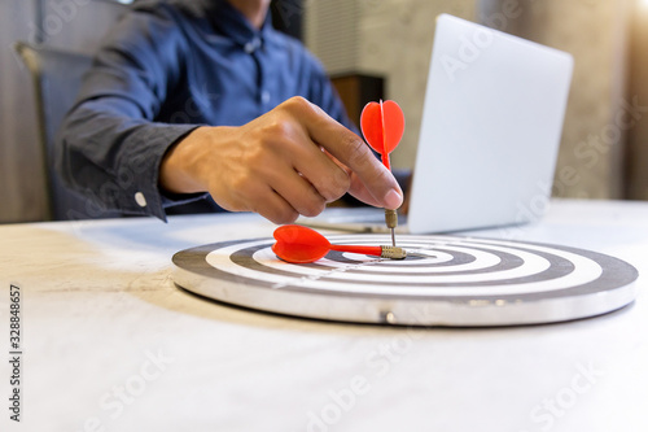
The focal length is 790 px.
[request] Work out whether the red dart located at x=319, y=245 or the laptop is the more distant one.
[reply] the laptop
